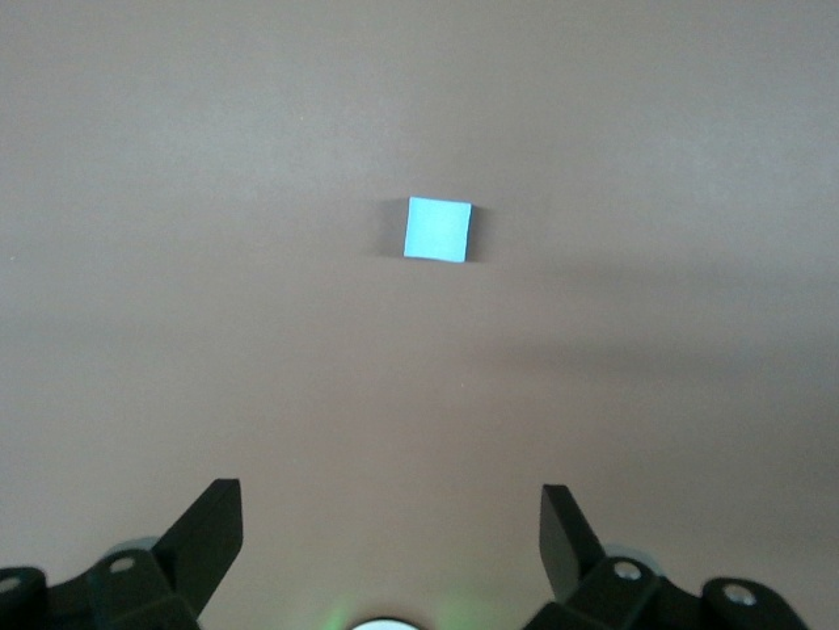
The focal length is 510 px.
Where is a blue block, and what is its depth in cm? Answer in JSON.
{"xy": [438, 223], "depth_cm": 50.2}
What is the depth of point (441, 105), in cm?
53.0
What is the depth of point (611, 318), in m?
0.566
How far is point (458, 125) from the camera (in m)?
0.533
